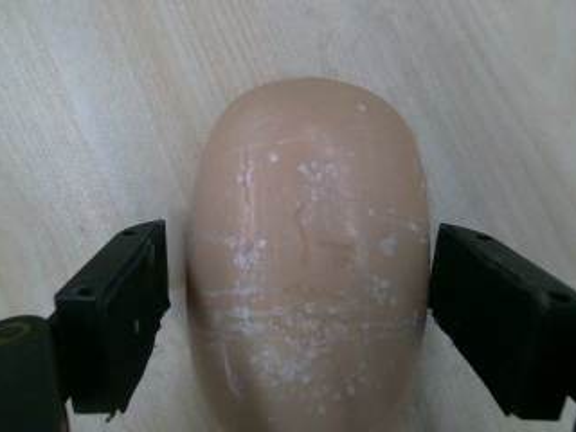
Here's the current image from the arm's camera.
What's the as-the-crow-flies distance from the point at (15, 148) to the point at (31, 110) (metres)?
Best guess: 0.012 metres.
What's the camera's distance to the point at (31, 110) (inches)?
The point at (31, 110) sits about 4.2 inches away.
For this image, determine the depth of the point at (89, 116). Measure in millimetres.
Maybe 107 millimetres.
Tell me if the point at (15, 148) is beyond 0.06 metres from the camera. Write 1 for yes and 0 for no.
1
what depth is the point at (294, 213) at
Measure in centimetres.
8.6 centimetres, roughly.
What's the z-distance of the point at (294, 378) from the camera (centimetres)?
The point at (294, 378) sits about 8.6 centimetres away.
